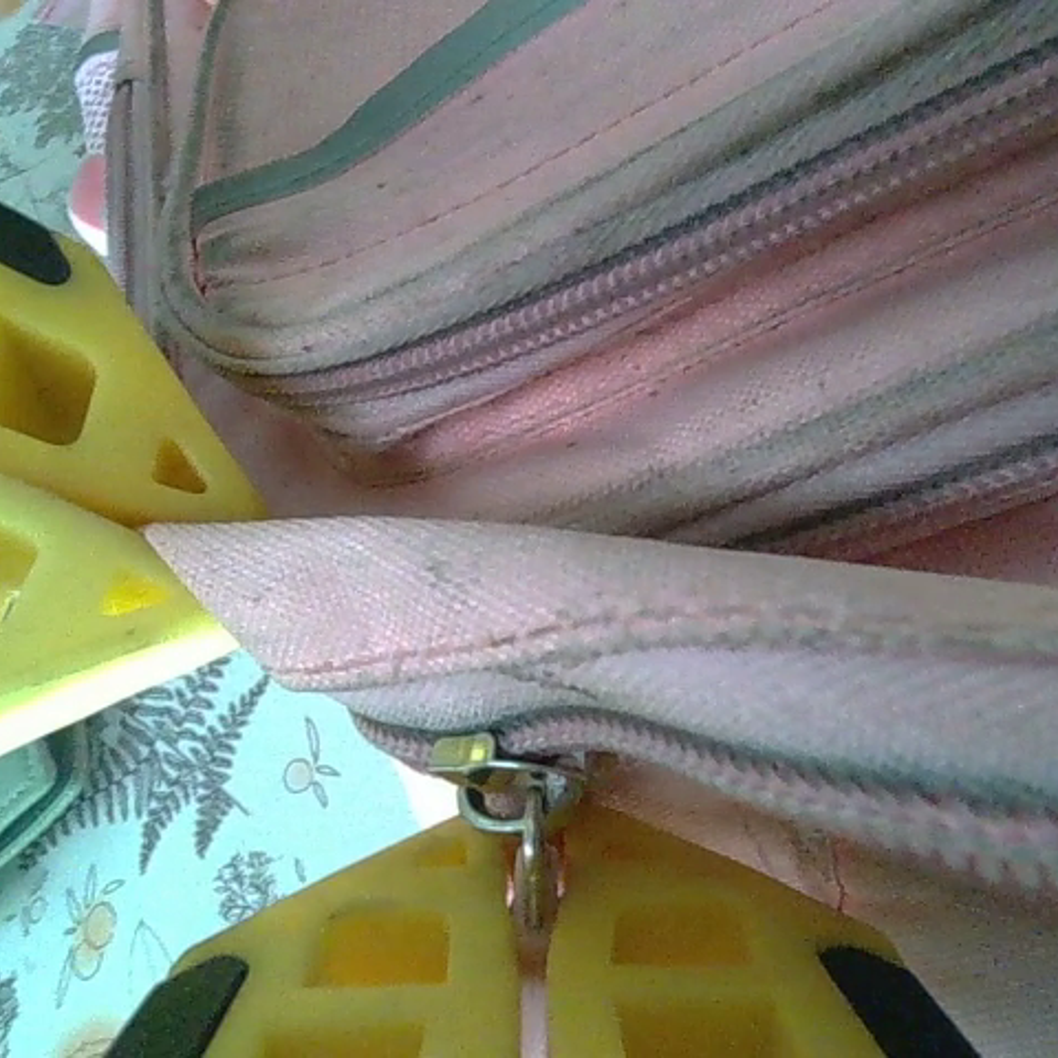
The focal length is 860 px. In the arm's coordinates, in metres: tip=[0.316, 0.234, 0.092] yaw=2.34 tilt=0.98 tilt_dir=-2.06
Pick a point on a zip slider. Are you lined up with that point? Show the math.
Zip slider: at (525, 799)
Where the gripper would land if lowered vertically: (709, 896)
Error right in the picture: about 0.006 m, ignoring height (the point only appears left of the landing spot because of the viewpoint)
Error up in the picture: about 0.004 m
Picture right, in the arm's axes = (cos(yaw), sin(yaw)) = (cos(2.34), sin(2.34)) = (-0.696, 0.718)
Picture up, in the arm's axes = (-sin(yaw), cos(yaw)) = (-0.718, -0.696)
Move = error right * picture right + error up * picture up = 0.006 * (-0.696, 0.718) + 0.004 * (-0.718, -0.696) = (-0.007, 0.002) m
New position = tip + move = (0.316, 0.234) + (-0.007, 0.002) = (0.309, 0.236) m
Length of the move = sqrt((-0.007)^2 + 0.002^2) = 0.007 m
Lined up (within 0.02 m)? 0.007 < 0.02, so yes
